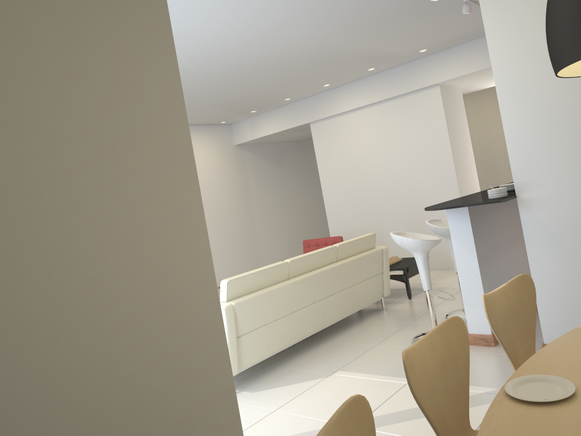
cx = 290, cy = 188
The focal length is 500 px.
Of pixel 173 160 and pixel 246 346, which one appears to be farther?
pixel 246 346

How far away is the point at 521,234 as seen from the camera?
503 cm

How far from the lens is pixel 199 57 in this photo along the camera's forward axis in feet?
18.2

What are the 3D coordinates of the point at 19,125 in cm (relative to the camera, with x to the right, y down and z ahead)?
(-84, -19, 155)

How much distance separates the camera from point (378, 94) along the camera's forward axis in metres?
7.98

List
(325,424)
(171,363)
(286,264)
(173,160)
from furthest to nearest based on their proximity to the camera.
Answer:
(286,264) → (173,160) → (171,363) → (325,424)

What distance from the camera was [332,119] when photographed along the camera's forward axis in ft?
28.6

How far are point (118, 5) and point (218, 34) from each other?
316 centimetres

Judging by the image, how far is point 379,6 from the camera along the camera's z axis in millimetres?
4960

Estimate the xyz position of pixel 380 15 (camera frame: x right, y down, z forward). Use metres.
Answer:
(0.93, -1.80, 5.21)

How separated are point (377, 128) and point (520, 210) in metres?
4.57

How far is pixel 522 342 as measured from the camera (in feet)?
7.90

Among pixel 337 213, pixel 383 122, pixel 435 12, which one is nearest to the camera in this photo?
pixel 435 12

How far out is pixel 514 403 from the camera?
158cm

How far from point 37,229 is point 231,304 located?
2.65m

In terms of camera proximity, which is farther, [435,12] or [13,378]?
[435,12]

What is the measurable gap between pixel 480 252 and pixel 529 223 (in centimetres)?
59

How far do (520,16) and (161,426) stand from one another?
137 inches

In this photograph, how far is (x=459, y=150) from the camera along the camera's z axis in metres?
7.60

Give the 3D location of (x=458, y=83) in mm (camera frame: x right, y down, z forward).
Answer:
(2578, -1602, 7696)

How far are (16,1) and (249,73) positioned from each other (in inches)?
200

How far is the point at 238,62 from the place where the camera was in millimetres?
5982

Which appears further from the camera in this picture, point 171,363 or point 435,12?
point 435,12
